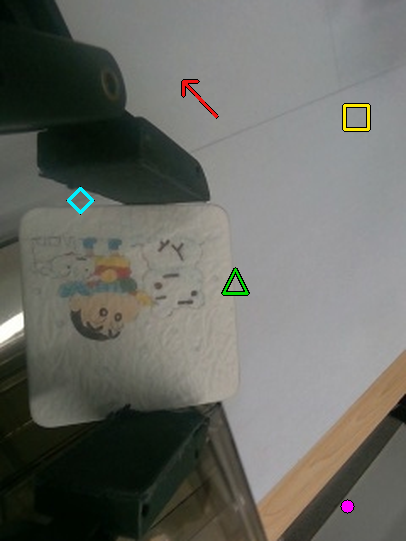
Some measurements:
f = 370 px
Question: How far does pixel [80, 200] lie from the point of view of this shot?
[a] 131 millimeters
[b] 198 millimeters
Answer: b

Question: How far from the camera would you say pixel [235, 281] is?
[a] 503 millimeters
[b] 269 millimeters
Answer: b

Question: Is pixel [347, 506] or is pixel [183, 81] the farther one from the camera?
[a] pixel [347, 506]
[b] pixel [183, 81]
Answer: a

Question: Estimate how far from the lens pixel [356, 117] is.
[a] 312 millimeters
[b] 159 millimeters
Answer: a

